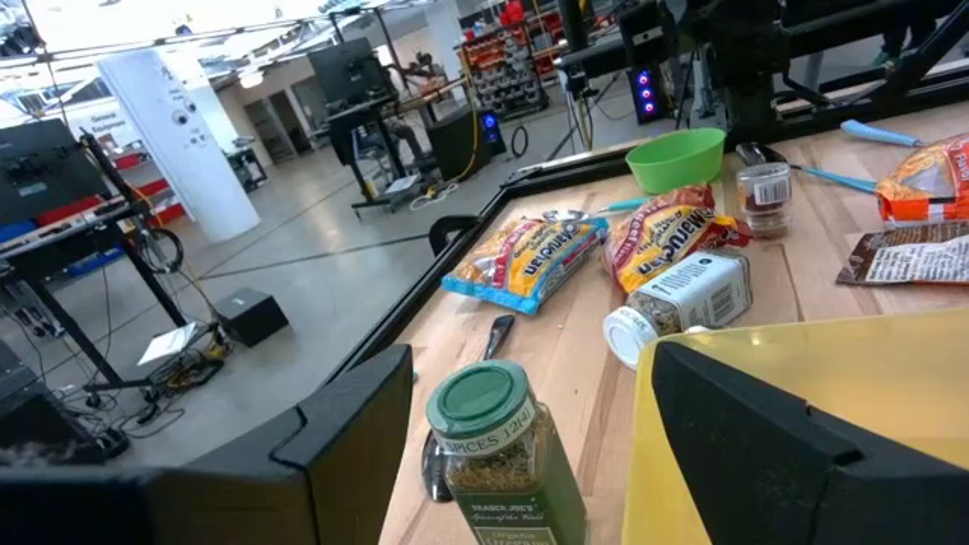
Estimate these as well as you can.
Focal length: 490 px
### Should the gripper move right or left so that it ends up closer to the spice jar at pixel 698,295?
right

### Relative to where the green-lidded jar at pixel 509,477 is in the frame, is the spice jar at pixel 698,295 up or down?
up

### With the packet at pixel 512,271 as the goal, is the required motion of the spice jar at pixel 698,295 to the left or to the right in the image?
left

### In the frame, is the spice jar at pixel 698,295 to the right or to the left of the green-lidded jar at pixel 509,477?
right

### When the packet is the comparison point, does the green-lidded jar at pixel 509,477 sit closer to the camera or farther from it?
closer

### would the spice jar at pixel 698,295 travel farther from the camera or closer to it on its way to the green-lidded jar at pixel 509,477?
closer

